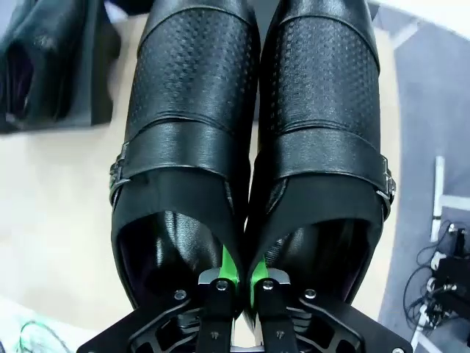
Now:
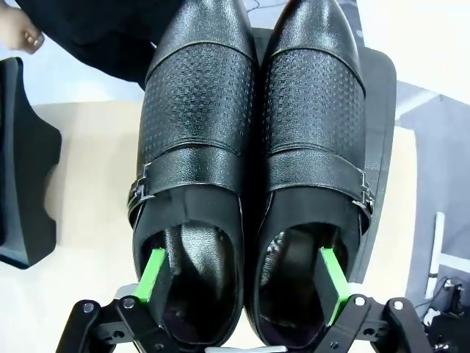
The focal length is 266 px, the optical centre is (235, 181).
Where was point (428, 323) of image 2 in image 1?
[435, 267]
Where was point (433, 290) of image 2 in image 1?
[438, 234]
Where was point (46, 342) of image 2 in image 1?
[87, 222]
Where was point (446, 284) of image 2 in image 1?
[449, 229]
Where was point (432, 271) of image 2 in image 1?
[435, 214]
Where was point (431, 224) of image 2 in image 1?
[431, 168]
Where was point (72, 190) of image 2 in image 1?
[130, 75]
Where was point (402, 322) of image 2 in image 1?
on the gripper
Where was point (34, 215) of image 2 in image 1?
[100, 89]
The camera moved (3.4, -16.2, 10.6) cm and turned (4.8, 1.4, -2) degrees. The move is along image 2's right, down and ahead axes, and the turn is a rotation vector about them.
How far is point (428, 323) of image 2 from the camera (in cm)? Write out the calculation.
In image 1: (435, 267)
Lens distortion: too large to triangulate
Estimated depth ≈ 103.7 cm
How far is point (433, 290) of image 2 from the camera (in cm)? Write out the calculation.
In image 1: (438, 234)
Lens distortion: too large to triangulate
Estimated depth ≈ 109.8 cm
